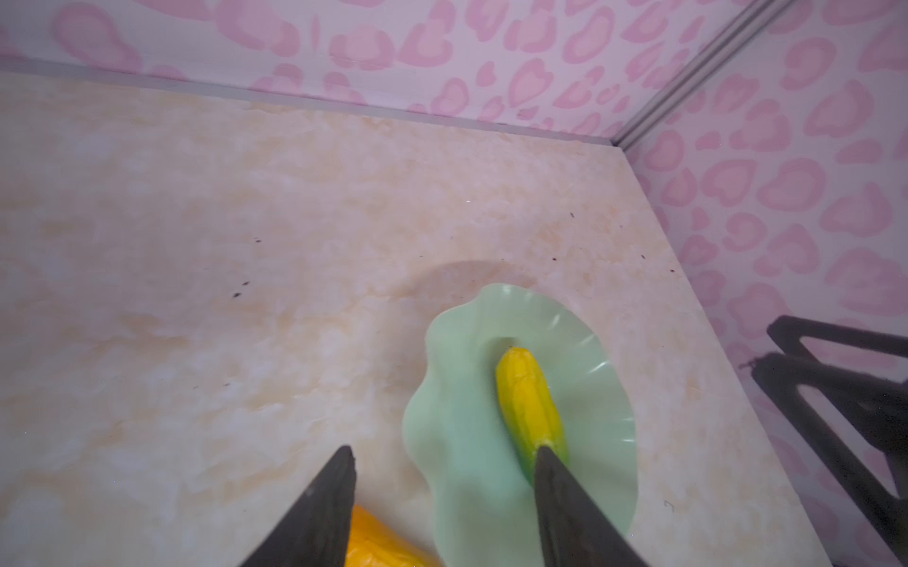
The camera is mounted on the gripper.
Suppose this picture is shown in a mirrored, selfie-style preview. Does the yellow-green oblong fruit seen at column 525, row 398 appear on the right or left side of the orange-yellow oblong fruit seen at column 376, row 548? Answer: Left.
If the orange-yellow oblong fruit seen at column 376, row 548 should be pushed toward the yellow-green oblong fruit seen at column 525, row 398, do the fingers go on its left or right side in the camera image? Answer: Left.
